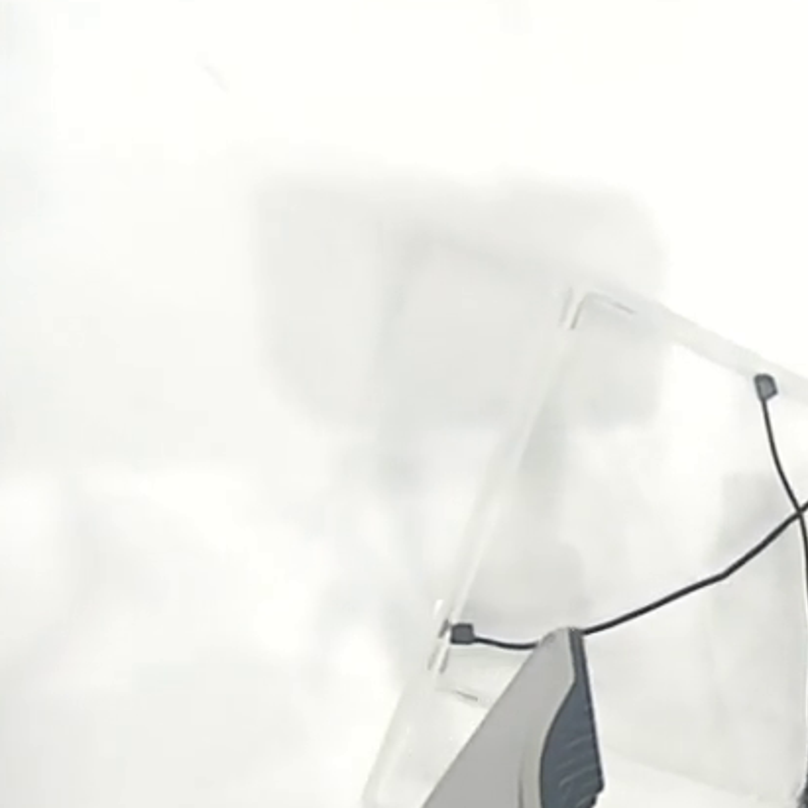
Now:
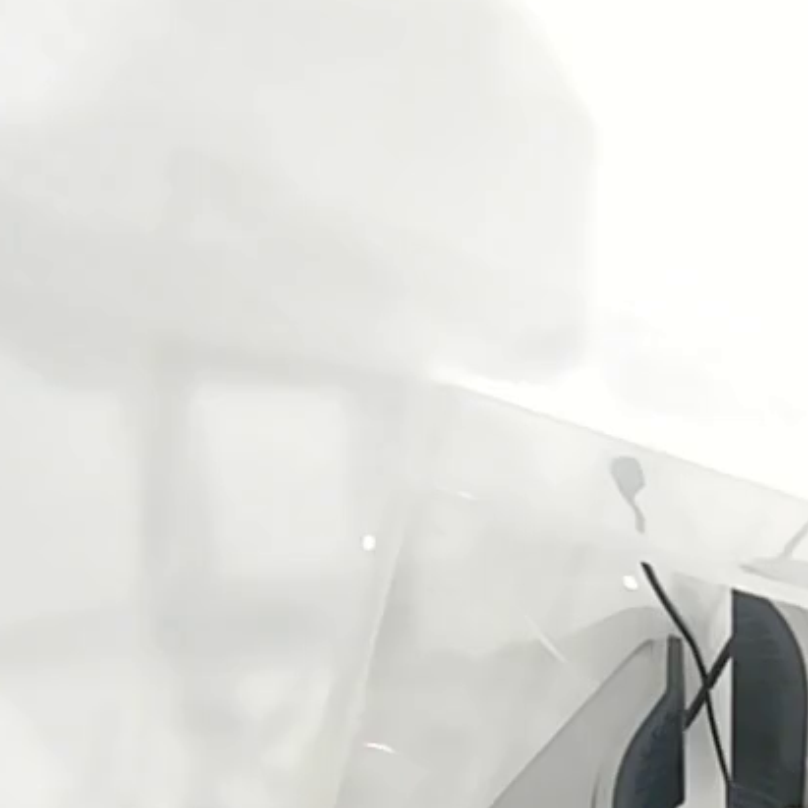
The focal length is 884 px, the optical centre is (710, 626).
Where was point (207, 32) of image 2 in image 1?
[468, 37]
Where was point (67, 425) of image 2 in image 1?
[340, 291]
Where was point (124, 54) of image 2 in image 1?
[417, 49]
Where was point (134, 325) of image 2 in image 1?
[393, 225]
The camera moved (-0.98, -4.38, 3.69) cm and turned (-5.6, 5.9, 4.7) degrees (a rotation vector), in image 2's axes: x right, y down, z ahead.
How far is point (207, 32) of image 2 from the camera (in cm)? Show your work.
Match in image 1: (468, 37)
Lens distortion: small
With the camera's turn undone = (468, 37) rotated by (5.6, -5.9, -4.7) degrees = (286, -95)
Disparity in y = -95 - 32 = -127 px
Pixels from centre = -95 - 626 = -721 px
Depth = (focal length * move down - pixels from centre * move ahead) / disparity = (884 * (-4.38) - (-721) * 3.69) / (-127) = (-3871.92 - (-2660.49)) / (-127) = -1211.43 / (-127) = 9.5 cm
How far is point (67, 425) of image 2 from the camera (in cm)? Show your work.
Match in image 1: (340, 291)
Lens distortion: small
With the camera's turn undone = (340, 291) rotated by (5.6, -5.9, -4.7) degrees = (175, 206)
Disparity in y = 206 - 425 = -219 px
Pixels from centre = 206 - 626 = -420 px
Depth = (focal length * move down - pixels from centre * move ahead) / disparity = (884 * (-4.38) - (-420) * 3.69) / (-219) = (-3871.92 - (-1549.8)) / (-219) = -2322.12 / (-219) = 10.6 cm
